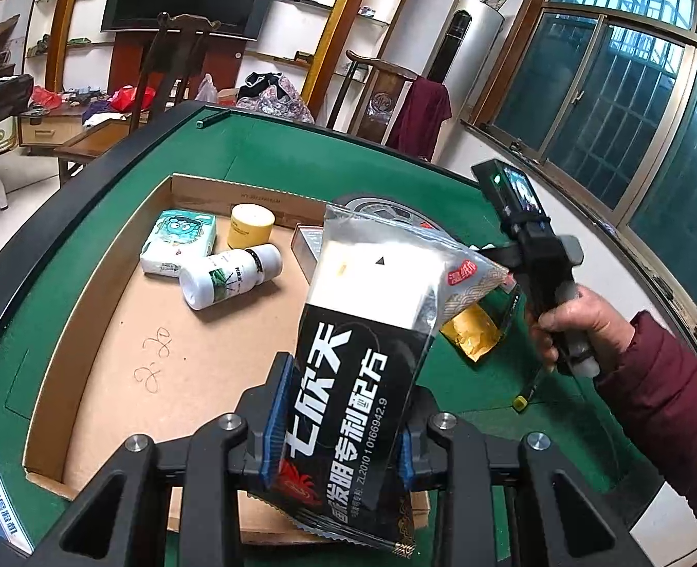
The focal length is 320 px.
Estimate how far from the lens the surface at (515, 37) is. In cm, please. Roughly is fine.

143 cm

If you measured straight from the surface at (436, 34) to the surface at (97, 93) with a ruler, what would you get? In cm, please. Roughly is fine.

255 cm

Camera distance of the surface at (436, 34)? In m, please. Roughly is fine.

1.66 m

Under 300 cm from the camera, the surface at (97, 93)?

yes

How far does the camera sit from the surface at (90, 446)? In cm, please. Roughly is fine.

11 cm

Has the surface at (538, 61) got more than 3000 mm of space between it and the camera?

no

